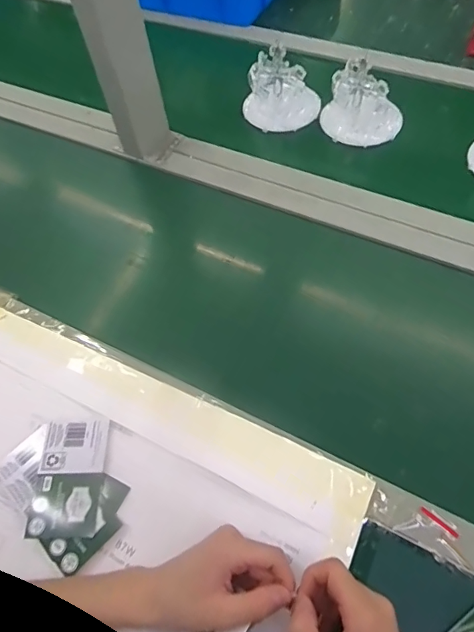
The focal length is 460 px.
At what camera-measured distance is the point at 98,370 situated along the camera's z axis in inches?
21.50

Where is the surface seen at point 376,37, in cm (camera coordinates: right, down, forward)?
(26.8, -53.5, 87.9)

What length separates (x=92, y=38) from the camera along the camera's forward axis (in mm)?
600

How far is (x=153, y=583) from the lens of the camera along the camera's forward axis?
401mm

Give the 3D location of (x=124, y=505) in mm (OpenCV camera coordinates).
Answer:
(-117, 198, 477)

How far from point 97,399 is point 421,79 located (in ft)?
2.472

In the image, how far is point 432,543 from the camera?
440 mm

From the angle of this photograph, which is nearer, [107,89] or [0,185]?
[107,89]

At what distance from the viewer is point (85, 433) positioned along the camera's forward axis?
0.513m

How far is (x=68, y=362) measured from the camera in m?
0.558

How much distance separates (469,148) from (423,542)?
22.87 inches

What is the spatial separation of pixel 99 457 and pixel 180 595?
175mm

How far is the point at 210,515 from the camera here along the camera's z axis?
47.0 cm

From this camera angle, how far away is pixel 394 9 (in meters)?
0.928

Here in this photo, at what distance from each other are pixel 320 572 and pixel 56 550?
0.857ft

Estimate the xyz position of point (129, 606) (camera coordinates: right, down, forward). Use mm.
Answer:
(-92, 248, 390)

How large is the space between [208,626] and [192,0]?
1.079 m

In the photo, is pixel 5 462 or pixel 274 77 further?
pixel 274 77

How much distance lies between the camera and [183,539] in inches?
18.12

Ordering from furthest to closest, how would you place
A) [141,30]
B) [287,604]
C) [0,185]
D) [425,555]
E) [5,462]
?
1. [0,185]
2. [141,30]
3. [5,462]
4. [425,555]
5. [287,604]

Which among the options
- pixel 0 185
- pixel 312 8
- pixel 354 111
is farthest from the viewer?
pixel 0 185

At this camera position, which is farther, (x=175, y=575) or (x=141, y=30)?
(x=141, y=30)

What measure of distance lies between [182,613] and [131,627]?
0.049 m
